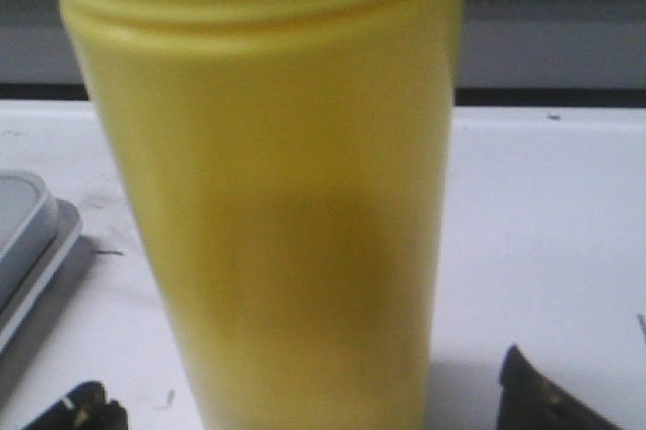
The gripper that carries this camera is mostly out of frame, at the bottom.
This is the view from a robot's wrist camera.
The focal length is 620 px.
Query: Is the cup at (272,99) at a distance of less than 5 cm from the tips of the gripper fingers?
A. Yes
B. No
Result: B
